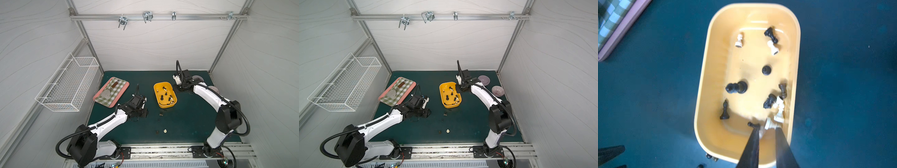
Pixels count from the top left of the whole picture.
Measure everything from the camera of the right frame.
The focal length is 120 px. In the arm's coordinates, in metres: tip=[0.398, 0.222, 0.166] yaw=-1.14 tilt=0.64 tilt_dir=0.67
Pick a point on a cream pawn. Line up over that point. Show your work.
Cream pawn: at (770, 124)
Where the gripper would land: (775, 108)
Gap right in the picture ≈ -0.011 m
Gap up in the picture ≈ -0.027 m
Picture right, in the arm's axes = (cos(yaw), sin(yaw)) = (cos(-1.14), sin(-1.14)) = (0.418, -0.909)
Picture up, in the arm's axes = (-sin(yaw), cos(yaw)) = (0.909, 0.418)
Move = gap right × picture right + gap up × picture up = -0.011 × (0.418, -0.909) + (-0.027) × (0.909, 0.418) = (-0.029, -0.001) m
Target = tip + move = (0.398, 0.222) + (-0.029, -0.001) = (0.369, 0.221) m
Distance to move = √((-0.029)² + (-0.001)²) = 0.029 m
Already lined up (within 0.02 m)? 0.029 ≥ 0.02, so no
